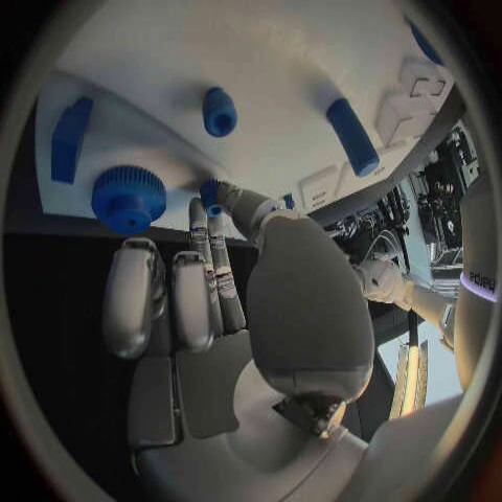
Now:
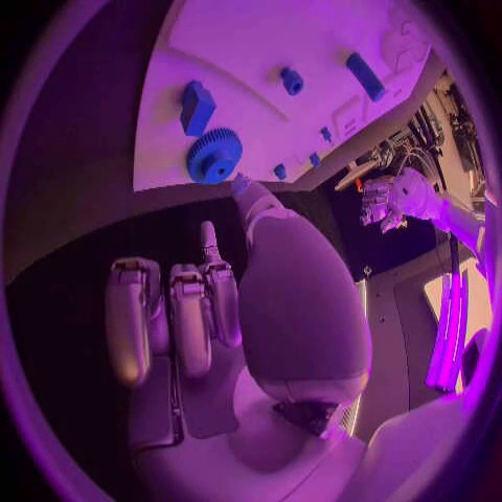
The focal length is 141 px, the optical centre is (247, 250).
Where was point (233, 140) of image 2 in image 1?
[153, 188]
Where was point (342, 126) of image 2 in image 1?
[309, 196]
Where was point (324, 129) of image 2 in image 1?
[288, 196]
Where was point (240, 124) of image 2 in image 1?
[163, 168]
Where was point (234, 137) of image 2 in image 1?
[155, 184]
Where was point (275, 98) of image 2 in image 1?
[210, 142]
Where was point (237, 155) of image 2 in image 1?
[158, 206]
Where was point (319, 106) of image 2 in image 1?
[281, 167]
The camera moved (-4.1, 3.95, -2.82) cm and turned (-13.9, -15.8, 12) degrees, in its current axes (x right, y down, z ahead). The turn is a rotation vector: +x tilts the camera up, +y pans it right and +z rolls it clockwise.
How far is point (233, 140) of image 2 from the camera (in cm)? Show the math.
Same point in image 1: (153, 188)
Lens distortion: too large to triangulate
Estimated depth ~ 11.9 cm
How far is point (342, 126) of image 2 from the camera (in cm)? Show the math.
Same point in image 1: (309, 196)
Lens distortion: too large to triangulate
Estimated depth ~ 17.3 cm
